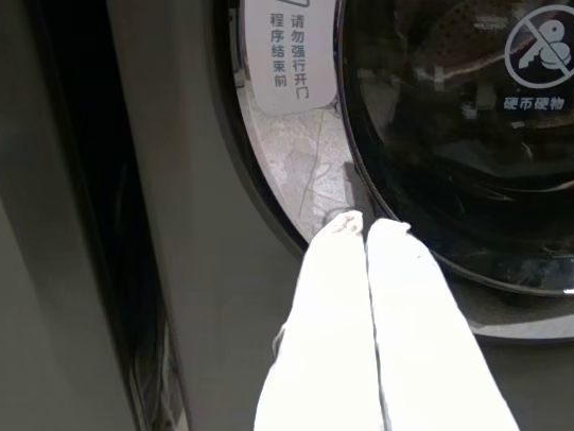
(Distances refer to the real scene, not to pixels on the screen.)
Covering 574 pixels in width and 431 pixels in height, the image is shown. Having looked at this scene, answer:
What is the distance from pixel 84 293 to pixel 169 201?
137 mm

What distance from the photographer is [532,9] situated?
43.2 centimetres

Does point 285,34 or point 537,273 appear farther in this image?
point 537,273

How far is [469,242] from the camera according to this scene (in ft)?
1.737

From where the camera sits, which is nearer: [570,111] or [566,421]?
[570,111]

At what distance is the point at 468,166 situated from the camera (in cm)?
50.0

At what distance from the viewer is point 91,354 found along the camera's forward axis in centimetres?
63.0

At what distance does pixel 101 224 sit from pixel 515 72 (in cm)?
34.0

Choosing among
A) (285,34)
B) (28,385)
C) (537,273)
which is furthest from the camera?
(28,385)

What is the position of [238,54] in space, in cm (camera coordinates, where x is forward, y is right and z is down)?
(43.1, -2.9, -9.6)

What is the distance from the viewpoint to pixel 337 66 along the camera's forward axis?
16.98 inches

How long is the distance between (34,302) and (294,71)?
0.290m

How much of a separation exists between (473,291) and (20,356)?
38.7 centimetres

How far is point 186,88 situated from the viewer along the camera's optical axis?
17.70 inches

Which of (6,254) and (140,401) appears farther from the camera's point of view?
(140,401)

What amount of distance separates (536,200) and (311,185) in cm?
17.5

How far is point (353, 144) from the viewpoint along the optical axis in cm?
46.3

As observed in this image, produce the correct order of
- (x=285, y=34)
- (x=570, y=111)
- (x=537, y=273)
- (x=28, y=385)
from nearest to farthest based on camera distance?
(x=285, y=34)
(x=570, y=111)
(x=537, y=273)
(x=28, y=385)

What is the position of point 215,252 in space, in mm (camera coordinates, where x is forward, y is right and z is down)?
(534, -54, 28)

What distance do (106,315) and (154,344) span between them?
157mm

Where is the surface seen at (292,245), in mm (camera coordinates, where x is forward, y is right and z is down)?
(523, 4, 23)

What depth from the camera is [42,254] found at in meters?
0.543

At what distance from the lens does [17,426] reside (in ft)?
2.149
